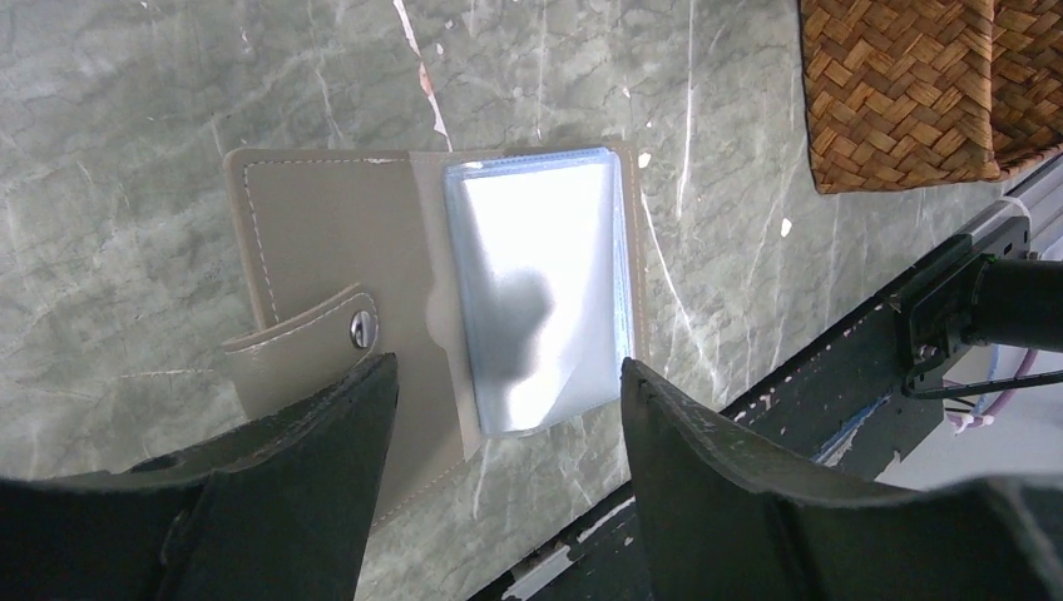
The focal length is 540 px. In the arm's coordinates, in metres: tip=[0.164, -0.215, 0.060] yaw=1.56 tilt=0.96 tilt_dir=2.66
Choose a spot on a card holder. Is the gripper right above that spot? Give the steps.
Card holder: at (341, 219)
Spot straight below the gripper: (452, 349)
Gap right in the picture ~ -0.039 m
Gap up in the picture ~ 0.040 m
Picture right, in the arm's axes = (cos(yaw), sin(yaw)) = (cos(1.56), sin(1.56)) = (0.011, 1.000)
Picture up, in the arm's axes = (-sin(yaw), cos(yaw)) = (-1.000, 0.011)
Move = gap right * picture right + gap up * picture up = -0.039 * (0.011, 1.000) + 0.040 * (-1.000, 0.011) = (-0.040, -0.039) m
New position = tip + move = (0.164, -0.215) + (-0.040, -0.039) = (0.124, -0.254) m
Length of the move = sqrt((-0.040)**2 + (-0.039)**2) = 0.056 m
Lined up (within 0.02 m)? 0.056 >= 0.02, so no
